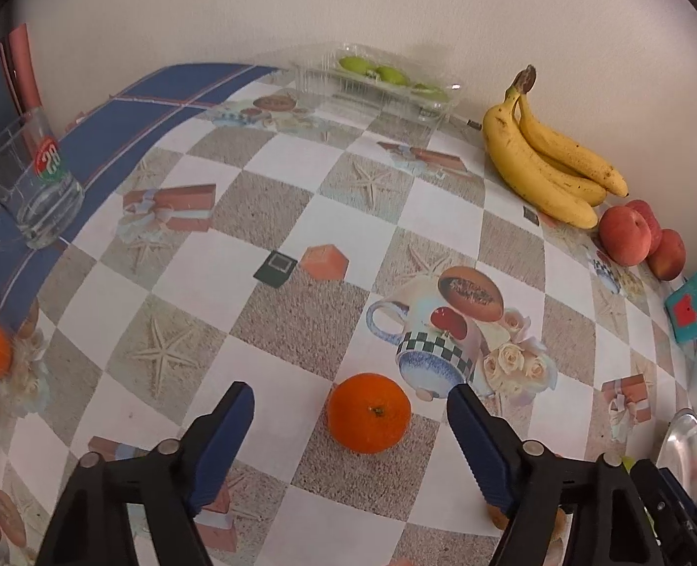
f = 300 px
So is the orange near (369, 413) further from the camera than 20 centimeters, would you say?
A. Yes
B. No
B
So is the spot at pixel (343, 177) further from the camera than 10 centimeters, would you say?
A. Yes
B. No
A
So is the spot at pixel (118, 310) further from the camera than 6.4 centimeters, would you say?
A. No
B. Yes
B
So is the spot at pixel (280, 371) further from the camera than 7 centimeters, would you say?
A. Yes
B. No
A
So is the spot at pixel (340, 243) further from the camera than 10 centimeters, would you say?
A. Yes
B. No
A
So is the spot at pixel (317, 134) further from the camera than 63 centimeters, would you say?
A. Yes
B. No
B
